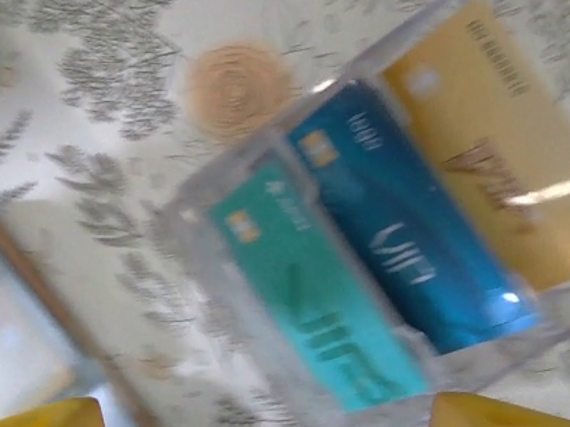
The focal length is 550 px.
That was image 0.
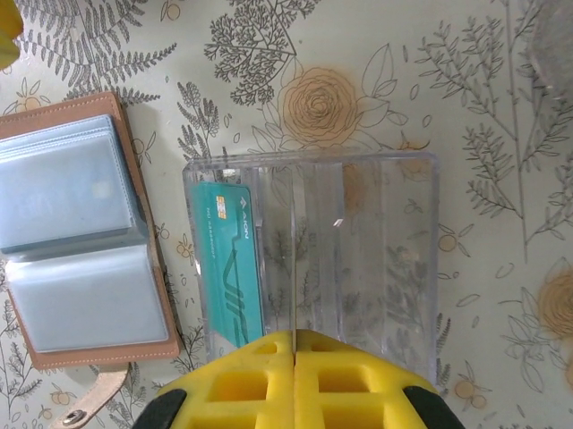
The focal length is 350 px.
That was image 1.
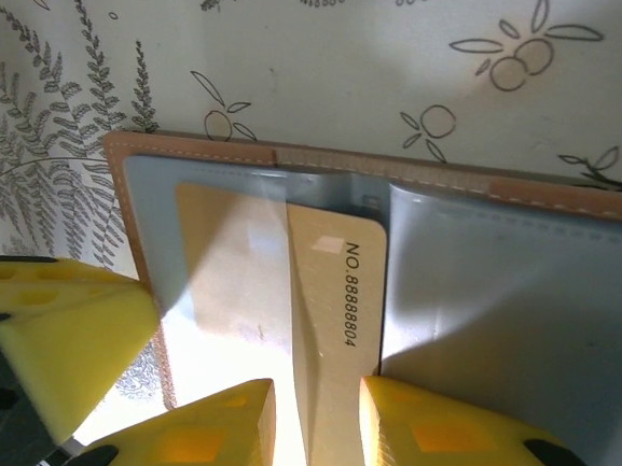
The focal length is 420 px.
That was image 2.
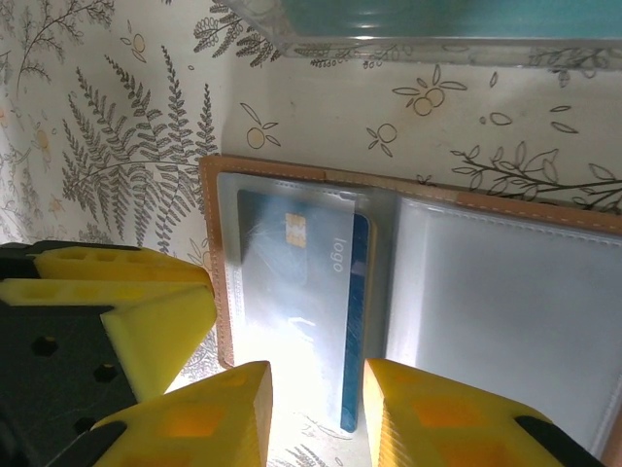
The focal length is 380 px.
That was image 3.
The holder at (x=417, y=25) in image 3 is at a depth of 9.4 centimetres.
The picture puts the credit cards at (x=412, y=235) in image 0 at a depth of 17.0 centimetres.
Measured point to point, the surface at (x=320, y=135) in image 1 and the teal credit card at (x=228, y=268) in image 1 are 8.3 centimetres apart.
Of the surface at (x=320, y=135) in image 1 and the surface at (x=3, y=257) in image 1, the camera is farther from the surface at (x=3, y=257) in image 1.
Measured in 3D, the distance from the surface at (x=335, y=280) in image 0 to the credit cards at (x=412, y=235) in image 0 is 2.7 centimetres.
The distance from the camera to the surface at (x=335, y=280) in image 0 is 17.3 centimetres.
